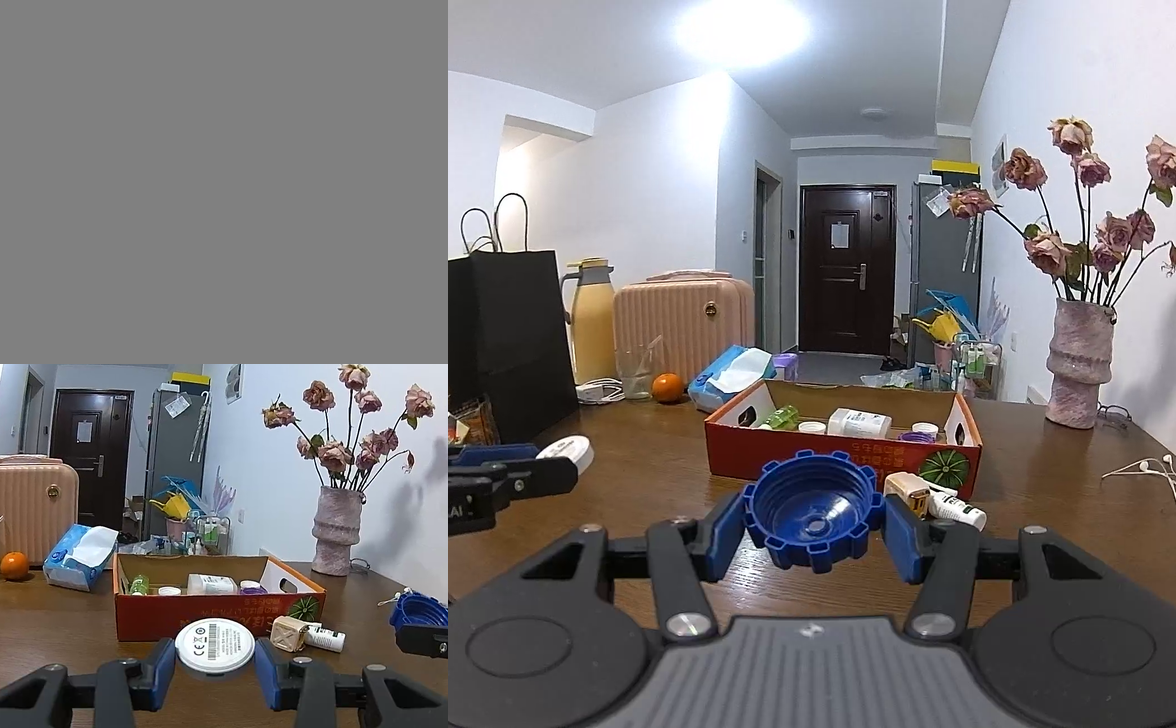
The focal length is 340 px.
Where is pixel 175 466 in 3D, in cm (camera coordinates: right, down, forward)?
(-48.3, -78.7, 326.9)

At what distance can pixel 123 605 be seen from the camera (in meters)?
0.43

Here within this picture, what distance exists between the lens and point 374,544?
1.03m

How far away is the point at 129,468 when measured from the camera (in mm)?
4785

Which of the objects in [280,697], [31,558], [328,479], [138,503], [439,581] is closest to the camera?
[280,697]

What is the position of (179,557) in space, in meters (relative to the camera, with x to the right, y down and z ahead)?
(-0.087, 0.024, 0.671)

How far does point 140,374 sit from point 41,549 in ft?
15.22

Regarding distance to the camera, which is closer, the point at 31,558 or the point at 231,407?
the point at 31,558

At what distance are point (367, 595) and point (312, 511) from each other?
735mm

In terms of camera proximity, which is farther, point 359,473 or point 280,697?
point 359,473

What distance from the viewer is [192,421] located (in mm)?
3209

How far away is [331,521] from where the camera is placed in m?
0.87

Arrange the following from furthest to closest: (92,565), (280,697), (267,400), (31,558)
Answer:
(267,400) → (31,558) → (92,565) → (280,697)

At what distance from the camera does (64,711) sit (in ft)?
0.25

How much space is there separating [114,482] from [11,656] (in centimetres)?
473.8

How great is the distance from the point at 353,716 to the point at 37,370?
4.39 metres

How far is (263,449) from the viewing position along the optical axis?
1980 millimetres

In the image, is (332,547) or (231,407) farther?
(231,407)

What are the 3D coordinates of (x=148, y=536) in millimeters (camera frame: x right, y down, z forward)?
(-782, -98, 3483)

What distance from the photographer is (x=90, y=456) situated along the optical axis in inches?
179.94

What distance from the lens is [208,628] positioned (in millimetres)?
154

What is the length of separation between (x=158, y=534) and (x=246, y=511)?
1.50m

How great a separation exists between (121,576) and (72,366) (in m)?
4.92
